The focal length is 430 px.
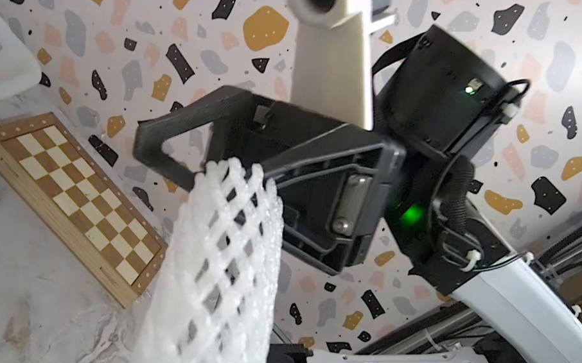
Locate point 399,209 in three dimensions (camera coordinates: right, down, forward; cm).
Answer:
(7.6, 2.1, 32.4)

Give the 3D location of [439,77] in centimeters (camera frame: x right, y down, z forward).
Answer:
(8.7, -5.7, 27.9)

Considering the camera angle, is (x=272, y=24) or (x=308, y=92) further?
(x=272, y=24)

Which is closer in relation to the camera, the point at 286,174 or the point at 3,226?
the point at 286,174

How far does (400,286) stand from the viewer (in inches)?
29.37

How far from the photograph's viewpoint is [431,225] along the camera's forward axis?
313mm

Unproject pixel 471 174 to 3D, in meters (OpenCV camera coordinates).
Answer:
(0.122, -0.002, 0.318)

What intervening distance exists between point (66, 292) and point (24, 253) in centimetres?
5.7

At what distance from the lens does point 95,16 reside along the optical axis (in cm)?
63.2

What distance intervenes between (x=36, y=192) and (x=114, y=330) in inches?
6.56

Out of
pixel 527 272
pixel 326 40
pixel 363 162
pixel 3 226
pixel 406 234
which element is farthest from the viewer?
pixel 3 226

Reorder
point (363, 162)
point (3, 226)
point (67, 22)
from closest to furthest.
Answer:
point (363, 162) → point (3, 226) → point (67, 22)

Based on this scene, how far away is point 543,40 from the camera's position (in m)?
0.650

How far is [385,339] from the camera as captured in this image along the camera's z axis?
0.764 meters

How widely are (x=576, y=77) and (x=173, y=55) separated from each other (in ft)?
1.856

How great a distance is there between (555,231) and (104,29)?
0.740 metres

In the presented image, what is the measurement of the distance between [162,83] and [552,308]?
55.6cm

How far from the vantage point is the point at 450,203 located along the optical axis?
1.035 feet

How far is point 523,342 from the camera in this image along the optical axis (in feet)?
1.353

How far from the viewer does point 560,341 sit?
0.414 m

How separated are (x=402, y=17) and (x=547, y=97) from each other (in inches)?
9.02

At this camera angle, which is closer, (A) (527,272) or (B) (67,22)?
(A) (527,272)

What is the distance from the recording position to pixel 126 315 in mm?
476
